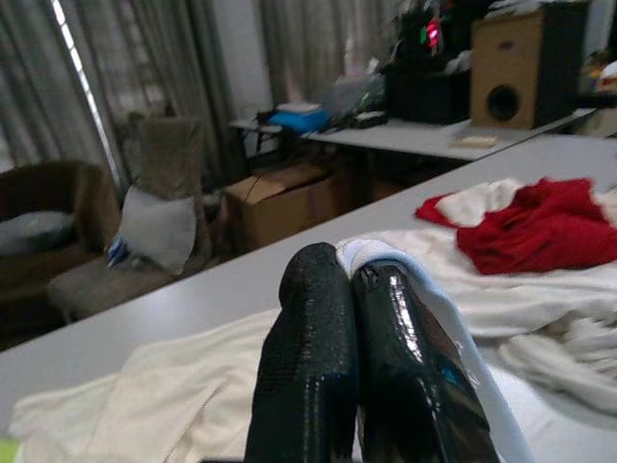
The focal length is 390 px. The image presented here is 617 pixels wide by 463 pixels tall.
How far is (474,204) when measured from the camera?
26.55 inches

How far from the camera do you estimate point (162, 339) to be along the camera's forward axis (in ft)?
1.565

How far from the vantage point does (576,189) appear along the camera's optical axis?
0.513 metres

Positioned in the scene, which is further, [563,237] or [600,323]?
[563,237]

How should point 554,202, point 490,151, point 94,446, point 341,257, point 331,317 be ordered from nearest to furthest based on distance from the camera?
1. point 331,317
2. point 341,257
3. point 94,446
4. point 554,202
5. point 490,151

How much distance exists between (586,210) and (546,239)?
0.091 metres

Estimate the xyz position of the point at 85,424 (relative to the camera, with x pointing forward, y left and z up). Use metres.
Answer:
(0.353, 0.205, -0.173)

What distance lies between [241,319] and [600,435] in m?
0.363

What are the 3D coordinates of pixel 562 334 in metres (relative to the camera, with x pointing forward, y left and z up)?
(0.380, -0.247, -0.098)

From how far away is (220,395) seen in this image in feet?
1.214

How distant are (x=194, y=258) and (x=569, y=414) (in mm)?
1064

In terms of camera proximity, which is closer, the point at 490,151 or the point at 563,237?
the point at 563,237

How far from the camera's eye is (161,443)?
1.076ft

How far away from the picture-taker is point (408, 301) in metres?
0.070

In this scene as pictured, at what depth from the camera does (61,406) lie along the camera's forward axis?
382 millimetres

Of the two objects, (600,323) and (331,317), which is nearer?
(331,317)

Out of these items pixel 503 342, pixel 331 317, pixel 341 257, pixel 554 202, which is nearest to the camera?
pixel 331 317

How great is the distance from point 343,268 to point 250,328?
396 millimetres

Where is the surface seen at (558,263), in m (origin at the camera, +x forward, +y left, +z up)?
(0.461, -0.295, -0.035)

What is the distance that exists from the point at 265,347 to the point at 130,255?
1.249m

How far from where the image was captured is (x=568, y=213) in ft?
1.631

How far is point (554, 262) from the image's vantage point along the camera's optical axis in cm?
46.1

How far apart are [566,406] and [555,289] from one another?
0.126 m
